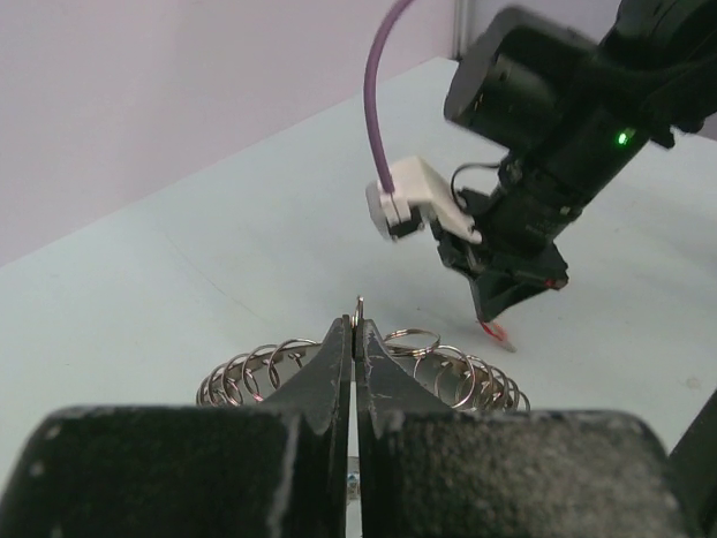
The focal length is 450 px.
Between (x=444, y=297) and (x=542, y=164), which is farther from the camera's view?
(x=444, y=297)

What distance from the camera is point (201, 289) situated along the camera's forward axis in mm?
544

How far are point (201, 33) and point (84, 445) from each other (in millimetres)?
726

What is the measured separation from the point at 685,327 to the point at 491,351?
194 millimetres

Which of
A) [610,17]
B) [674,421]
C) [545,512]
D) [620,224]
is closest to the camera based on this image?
[545,512]

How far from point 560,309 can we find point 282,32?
58.8 centimetres

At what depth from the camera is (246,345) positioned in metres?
0.480

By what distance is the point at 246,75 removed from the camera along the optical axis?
2.342 ft

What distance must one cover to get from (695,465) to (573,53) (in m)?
0.326

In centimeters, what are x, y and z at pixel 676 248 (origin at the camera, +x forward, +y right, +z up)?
(51.1, 36.4, 2.4)

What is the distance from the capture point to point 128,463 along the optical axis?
0.032 m

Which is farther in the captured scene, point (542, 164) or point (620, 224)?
point (620, 224)

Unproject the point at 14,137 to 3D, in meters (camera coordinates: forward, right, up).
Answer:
(0.556, -0.427, 0.163)

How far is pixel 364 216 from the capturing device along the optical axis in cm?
61.3

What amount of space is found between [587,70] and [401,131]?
52.5cm

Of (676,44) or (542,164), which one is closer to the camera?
(676,44)

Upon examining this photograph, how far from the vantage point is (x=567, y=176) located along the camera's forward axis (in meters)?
0.285

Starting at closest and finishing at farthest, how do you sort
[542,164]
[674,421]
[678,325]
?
1. [542,164]
2. [674,421]
3. [678,325]

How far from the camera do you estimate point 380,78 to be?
0.896m

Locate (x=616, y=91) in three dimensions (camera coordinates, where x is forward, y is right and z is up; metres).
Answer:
(0.247, 0.142, 0.098)

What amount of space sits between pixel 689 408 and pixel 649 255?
0.191 m

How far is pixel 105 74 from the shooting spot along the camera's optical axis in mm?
586

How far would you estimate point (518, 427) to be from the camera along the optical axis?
34 mm
